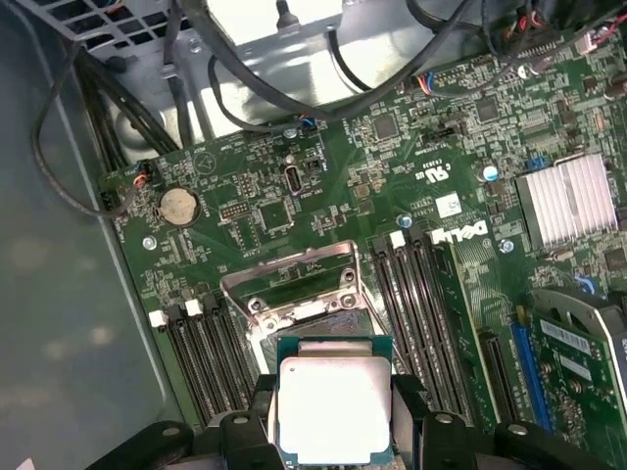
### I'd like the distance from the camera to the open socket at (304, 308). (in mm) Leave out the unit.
216

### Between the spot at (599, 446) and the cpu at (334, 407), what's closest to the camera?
cpu at (334, 407)

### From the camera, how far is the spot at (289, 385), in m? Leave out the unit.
0.145

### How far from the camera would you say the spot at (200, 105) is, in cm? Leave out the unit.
22.9

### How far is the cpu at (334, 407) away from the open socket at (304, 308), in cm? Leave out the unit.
7.9

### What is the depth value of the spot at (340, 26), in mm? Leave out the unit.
225

